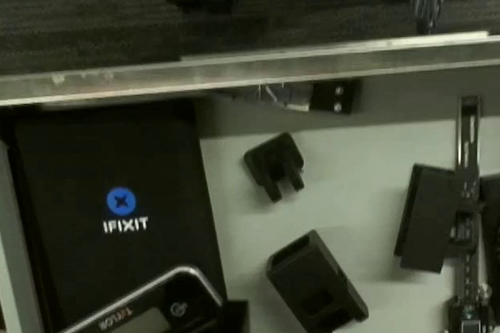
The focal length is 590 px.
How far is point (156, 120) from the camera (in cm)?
42.4
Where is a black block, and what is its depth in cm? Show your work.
Location: (314, 288)
Endpoints: (286, 246), (340, 326)
Apparent size = sqrt((340 - 286)^2 + (326 - 246)^2) = 97 px
True size ≈ 7.5 cm
Distance = focal length * true size / apparent size = 590 * 7.5 / 97 = 45.6 cm
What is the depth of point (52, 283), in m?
0.452
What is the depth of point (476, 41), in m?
0.368
